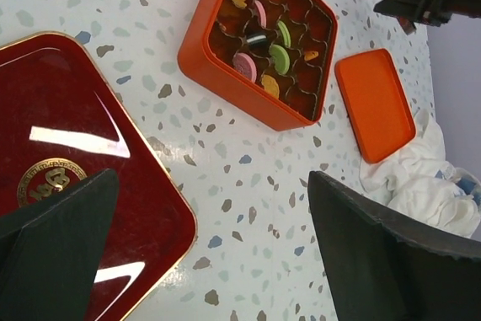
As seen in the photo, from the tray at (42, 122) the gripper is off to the right.
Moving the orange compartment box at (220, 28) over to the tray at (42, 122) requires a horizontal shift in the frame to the left.
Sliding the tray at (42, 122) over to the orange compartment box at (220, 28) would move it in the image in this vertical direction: up.
